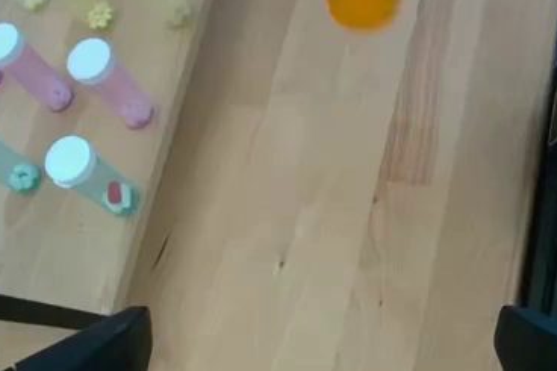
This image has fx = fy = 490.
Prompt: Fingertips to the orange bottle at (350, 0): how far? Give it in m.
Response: Looks like 0.346 m.

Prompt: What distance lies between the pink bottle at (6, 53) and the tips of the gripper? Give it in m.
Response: Estimated at 0.281 m.

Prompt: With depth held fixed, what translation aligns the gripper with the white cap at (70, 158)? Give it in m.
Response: 0.120 m to the left and 0.012 m up in the end effector's frame.

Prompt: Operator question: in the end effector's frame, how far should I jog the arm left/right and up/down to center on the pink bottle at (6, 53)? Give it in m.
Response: To line the gripper up with the pink bottle at (6, 53) in its own frame, it should move 0.171 m to the left and 0.065 m up.

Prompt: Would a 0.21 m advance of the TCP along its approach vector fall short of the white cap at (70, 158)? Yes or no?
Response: No

